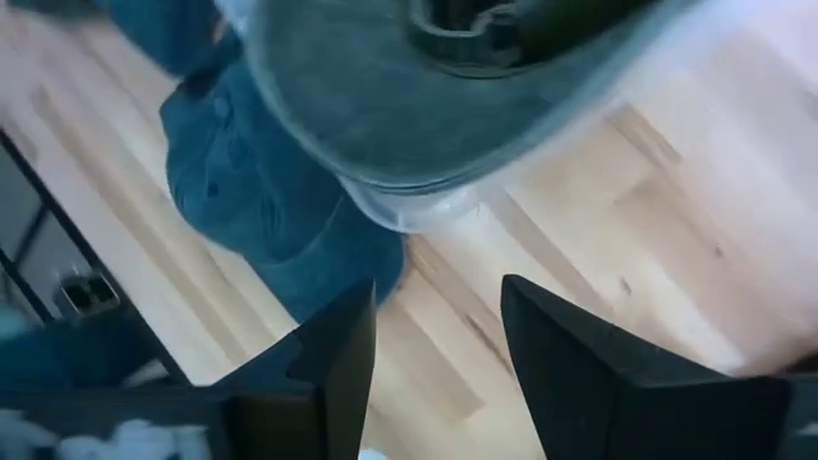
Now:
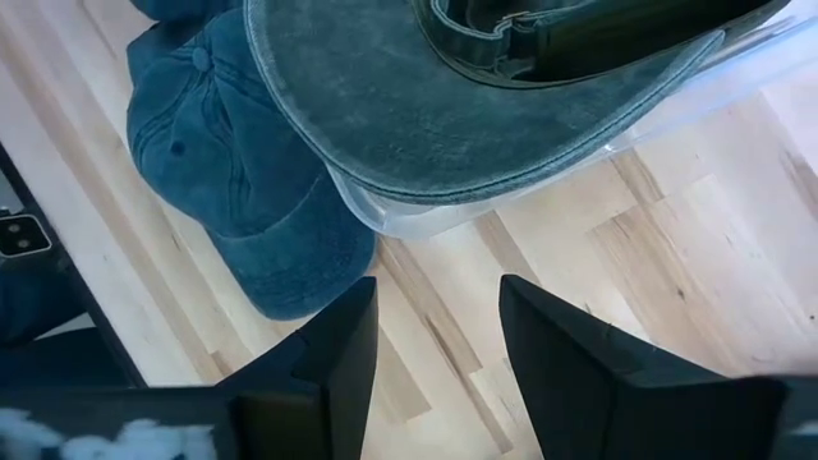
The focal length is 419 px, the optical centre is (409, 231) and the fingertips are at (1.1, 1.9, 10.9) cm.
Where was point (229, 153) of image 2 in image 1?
[258, 188]
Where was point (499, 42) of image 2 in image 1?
[480, 38]
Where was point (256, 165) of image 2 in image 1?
[283, 194]
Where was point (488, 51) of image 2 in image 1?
[473, 48]
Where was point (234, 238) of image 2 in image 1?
[273, 264]
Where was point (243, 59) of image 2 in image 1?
[258, 100]
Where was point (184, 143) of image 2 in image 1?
[217, 184]
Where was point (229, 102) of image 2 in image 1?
[250, 141]
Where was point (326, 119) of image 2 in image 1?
[332, 135]
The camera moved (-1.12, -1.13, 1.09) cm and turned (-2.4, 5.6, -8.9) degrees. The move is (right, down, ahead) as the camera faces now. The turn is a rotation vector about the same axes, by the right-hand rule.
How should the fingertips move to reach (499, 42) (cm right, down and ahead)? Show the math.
Match in image 1: (480, 38)
Lens distortion: small
With the camera's turn undone = (480, 38) rotated by (2.4, -5.6, 8.9) degrees = (470, 30)
Disparity in x = 470 - 499 = -29 px
Pixels from centre = 470 - 409 = 61 px
Depth = (focal length * move right - pixels from centre * move ahead) / disparity = (419 * (-1.12) - 61 * 1.09) / (-29) = (-469.28 - 66.49) / (-29) = -535.77 / (-29) = 18.5 cm
Right of the camera = (x - centre x) * depth / focal length = (499 - 409) * 18.5 / 419 = 4.0 cm
Down from the camera = (y - centre y) * depth / focal length = (42 - 231) * 18.5 / 419 = -8.3 cm
Offset = (right, down, depth) - fingertips = (4.0, -8.3, 18.5) - (1.1, 1.9, 10.9) = (2.9, -10.2, 7.6) cm
Would the fingertips close on that exact spot? no
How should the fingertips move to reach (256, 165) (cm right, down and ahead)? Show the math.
Match in image 1: (283, 194)
Lens distortion: small
With the camera's turn undone = (283, 194) rotated by (2.4, -5.6, 8.9) degrees = (245, 152)
Disparity in y = 152 - 165 = -13 px
Pixels from centre = 152 - 231 = -79 px
Depth = (focal length * move down - pixels from centre * move ahead) / disparity = (419 * (-1.13) - (-79) * 1.09) / (-13) = (-473.47 - (-86.11)) / (-13) = -387.36 / (-13) = 29.8 cm
Right of the camera = (x - centre x) * depth / focal length = (256 - 409) * 29.8 / 419 = -10.9 cm
Down from the camera = (y - centre y) * depth / focal length = (165 - 231) * 29.8 / 419 = -4.7 cm
Offset = (right, down, depth) - fingertips = (-10.9, -4.7, 29.8) - (1.1, 1.9, 10.9) = (-12.0, -6.6, 18.9) cm
Would the fingertips close on that exact spot? no
